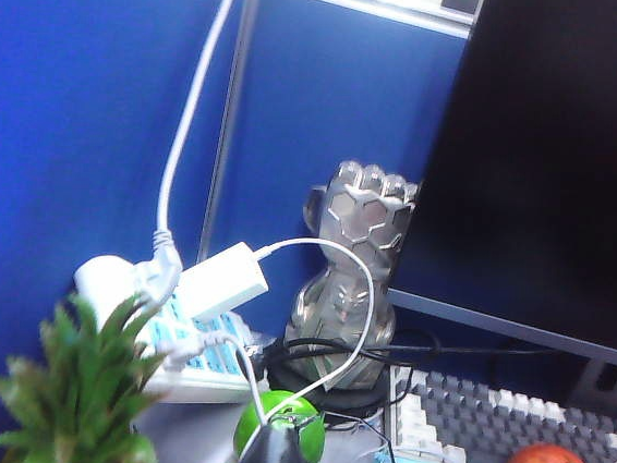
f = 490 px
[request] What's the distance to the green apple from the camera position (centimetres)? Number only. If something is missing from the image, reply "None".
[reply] 43.1
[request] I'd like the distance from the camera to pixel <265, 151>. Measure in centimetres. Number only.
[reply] 66.9
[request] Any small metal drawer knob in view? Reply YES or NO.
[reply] NO.
